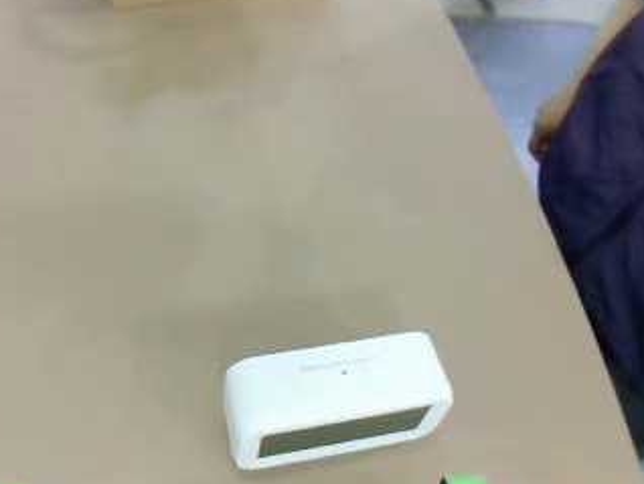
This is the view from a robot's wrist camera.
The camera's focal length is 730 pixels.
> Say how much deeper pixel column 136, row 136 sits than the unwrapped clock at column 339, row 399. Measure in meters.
approx. 0.187 metres
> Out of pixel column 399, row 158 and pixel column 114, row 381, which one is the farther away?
pixel column 399, row 158
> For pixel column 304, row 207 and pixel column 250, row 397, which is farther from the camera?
pixel column 304, row 207
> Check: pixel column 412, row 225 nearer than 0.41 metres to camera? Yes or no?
no
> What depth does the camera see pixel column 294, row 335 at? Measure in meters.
approx. 0.524 metres
